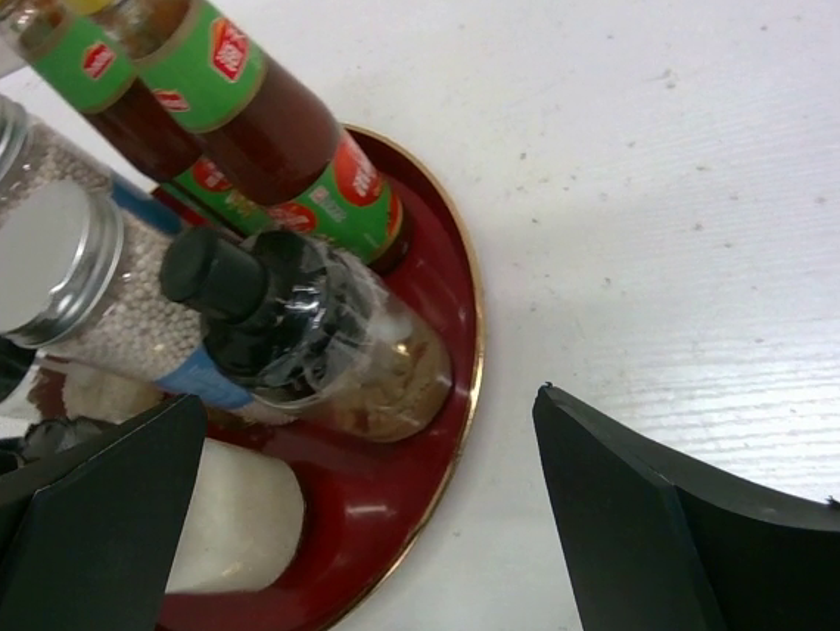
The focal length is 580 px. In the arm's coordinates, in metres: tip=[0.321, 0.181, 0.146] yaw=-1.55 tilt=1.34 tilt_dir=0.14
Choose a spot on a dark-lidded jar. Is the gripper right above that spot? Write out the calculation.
Dark-lidded jar: at (307, 330)
Going straight down, the gripper lands at: (509, 483)
Gap right in the picture ≈ -0.028 m
Gap up in the picture ≈ 0.032 m
Picture right, in the arm's axes = (cos(yaw), sin(yaw)) = (cos(-1.55), sin(-1.55)) = (0.021, -1.000)
Picture up, in the arm's axes = (-sin(yaw), cos(yaw)) = (1.000, 0.021)
Move = gap right × picture right + gap up × picture up = -0.028 × (0.021, -1.000) + 0.032 × (1.000, 0.021) = (0.031, 0.029) m
Target = tip + move = (0.321, 0.181) + (0.031, 0.029) = (0.352, 0.210) m
Length of the move = √(0.031² + 0.029²) = 0.042 m
Lined up (within 0.02 m)? 0.042 ≥ 0.02, so no
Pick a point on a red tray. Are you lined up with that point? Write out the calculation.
Red tray: at (373, 494)
Going straight down, the gripper lands at: (509, 483)
Gap right in the picture ≈ -0.063 m
Gap up in the picture ≈ -0.001 m
Picture right, in the arm's axes = (cos(yaw), sin(yaw)) = (cos(-1.55), sin(-1.55)) = (0.021, -1.000)
Picture up, in the arm's axes = (-sin(yaw), cos(yaw)) = (1.000, 0.021)
Move = gap right × picture right + gap up × picture up = -0.063 × (0.021, -1.000) + (-0.001) × (1.000, 0.021) = (-0.002, 0.063) m
Target = tip + move = (0.321, 0.181) + (-0.002, 0.063) = (0.319, 0.244) m
Length of the move = √((-0.002)² + 0.063²) = 0.063 m
Lined up (within 0.02 m)? 0.063 ≥ 0.02, so no
